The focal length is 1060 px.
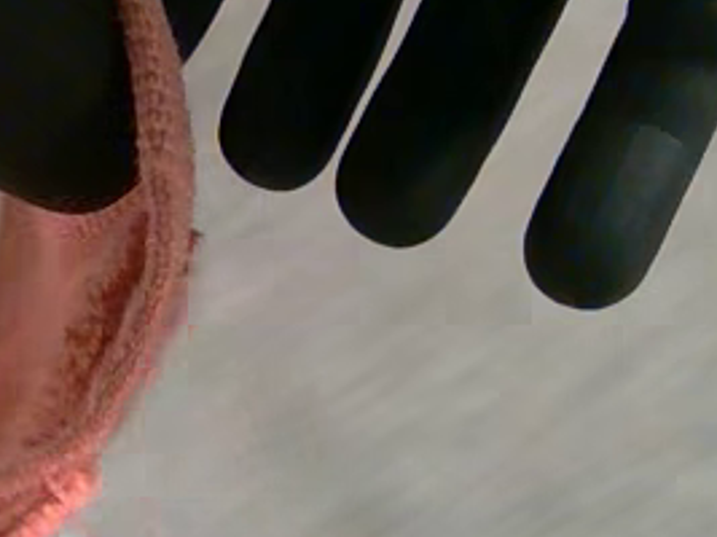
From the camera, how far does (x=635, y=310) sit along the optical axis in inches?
23.29

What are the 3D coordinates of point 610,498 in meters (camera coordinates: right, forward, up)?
(0.137, 0.595, -0.126)

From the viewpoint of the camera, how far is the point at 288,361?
0.605 metres

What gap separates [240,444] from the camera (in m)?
0.608

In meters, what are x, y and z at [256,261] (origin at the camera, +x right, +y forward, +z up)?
(-0.059, 0.605, 0.004)

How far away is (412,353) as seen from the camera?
600mm

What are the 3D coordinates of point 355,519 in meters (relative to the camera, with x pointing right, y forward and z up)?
(-0.002, 0.604, -0.143)

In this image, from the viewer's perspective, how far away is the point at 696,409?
1.938ft

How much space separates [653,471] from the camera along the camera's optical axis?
1.945ft

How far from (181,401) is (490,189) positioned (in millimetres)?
213

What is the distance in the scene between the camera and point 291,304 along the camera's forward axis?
604 millimetres

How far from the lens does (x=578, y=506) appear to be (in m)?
0.596

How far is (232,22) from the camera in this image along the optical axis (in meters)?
0.603
